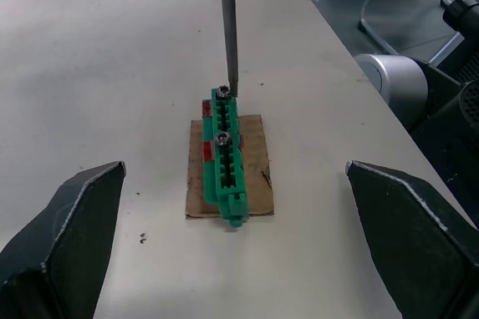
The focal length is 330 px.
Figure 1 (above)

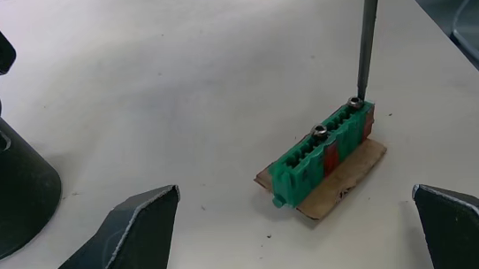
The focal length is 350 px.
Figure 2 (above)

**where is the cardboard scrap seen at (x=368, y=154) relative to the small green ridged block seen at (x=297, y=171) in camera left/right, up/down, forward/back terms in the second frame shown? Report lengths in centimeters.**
Right by 2.7 cm; up by 0.7 cm; forward by 2.0 cm.

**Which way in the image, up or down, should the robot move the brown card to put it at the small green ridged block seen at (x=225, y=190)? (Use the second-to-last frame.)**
Down.

